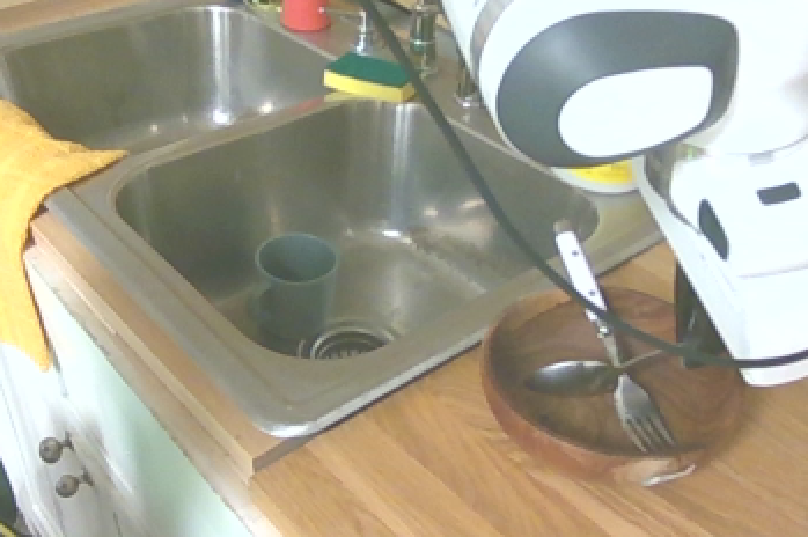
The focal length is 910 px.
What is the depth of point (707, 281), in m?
0.522
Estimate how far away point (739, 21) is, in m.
0.399
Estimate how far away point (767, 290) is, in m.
0.454
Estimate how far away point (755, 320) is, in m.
0.457
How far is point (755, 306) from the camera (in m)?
0.454
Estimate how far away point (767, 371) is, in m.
0.477
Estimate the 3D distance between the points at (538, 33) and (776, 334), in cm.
20.1
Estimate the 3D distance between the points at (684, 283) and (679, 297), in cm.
1.8
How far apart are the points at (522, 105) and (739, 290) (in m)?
0.153
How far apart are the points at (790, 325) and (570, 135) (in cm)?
15.7
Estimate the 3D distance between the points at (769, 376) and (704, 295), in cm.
6.7
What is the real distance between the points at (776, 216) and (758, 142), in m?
0.037
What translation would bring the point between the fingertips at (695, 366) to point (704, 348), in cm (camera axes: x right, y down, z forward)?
-0.8, -1.6, -3.9
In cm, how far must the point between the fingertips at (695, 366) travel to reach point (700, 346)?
4.7
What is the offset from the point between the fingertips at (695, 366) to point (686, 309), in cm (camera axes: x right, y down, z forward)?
-2.1, -4.2, -3.9
